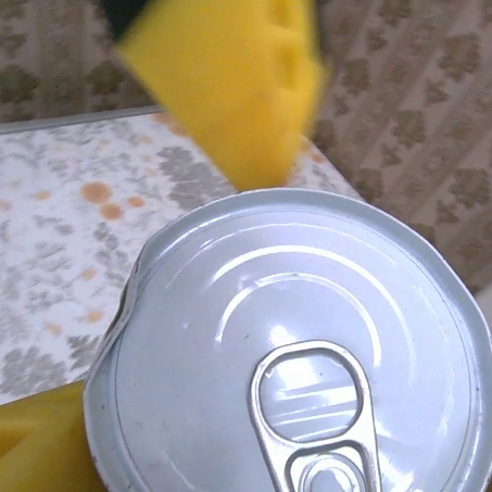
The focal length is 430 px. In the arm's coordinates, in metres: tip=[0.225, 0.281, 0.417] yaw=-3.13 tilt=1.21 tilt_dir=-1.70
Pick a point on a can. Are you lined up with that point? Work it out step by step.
Can: at (298, 340)
Where the gripper would land if lowered straight down: (294, 392)
Offset right in the image ~ -0.006 m
Offset up in the image ~ 0.002 m
Image right, in the arm's axes = (cos(yaw), sin(yaw)) = (cos(-3.13), sin(-3.13)) = (-1.000, -0.012)
Image up, in the arm's axes = (-sin(yaw), cos(yaw)) = (0.012, -1.000)
Move = offset right * image right + offset up * image up = -0.006 * (-1.000, -0.012) + 0.002 * (0.012, -1.000) = (0.006, -0.002) m
New position = tip + move = (0.225, 0.281) + (0.006, -0.002) = (0.231, 0.279) m
Distance to move = sqrt(0.006**2 + (-0.002)**2) = 0.006 m
Lined up (within 0.02 m)? 0.006 < 0.02, so yes
